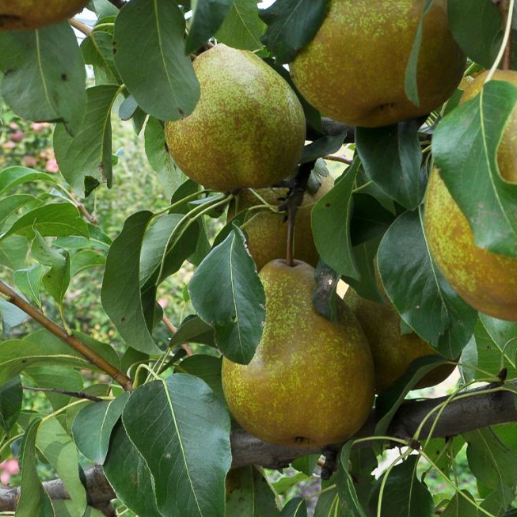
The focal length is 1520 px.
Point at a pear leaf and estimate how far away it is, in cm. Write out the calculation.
Pixel: (480, 172)
Edges: (468, 100), (505, 254)
Size in pixels = √((505 − 468)² + (254 − 100)²) = 158 px
True size ≈ 6.2 cm
Depth = focal length × true size / size in pixels = 1520 × 6.2 / 158 = 59.6 cm
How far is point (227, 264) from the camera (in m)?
0.82
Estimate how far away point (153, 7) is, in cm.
74.7
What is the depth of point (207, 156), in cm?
89.7
